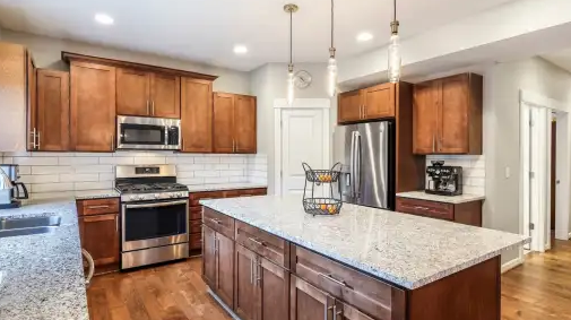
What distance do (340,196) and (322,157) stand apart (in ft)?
2.10

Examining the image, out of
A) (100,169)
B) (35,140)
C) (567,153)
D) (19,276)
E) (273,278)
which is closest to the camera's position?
(19,276)

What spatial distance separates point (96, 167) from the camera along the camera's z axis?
4128 mm

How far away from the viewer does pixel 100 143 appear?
151 inches

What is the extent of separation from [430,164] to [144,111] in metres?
3.57

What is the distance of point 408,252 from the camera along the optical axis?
1.46m

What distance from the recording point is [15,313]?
0.94 metres

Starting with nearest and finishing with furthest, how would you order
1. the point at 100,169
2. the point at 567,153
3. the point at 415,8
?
the point at 415,8 < the point at 100,169 < the point at 567,153

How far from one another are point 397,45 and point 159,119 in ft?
10.4

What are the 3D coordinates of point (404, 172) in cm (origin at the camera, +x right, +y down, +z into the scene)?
(143, 15, 398)

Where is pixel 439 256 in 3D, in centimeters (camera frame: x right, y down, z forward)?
(66, 41, 141)

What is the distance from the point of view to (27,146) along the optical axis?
10.5ft

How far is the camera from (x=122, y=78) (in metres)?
3.94

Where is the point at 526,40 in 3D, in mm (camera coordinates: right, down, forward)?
(2073, -1030, 2821)

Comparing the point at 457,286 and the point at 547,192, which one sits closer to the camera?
the point at 457,286

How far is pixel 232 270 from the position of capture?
2545 millimetres

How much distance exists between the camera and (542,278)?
3489 mm

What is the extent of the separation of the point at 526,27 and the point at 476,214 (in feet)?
6.24

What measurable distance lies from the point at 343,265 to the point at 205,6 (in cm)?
254

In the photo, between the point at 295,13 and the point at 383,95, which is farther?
the point at 383,95

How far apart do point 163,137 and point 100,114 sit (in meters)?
0.72

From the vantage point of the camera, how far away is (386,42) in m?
3.81

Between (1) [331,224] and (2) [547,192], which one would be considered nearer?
(1) [331,224]
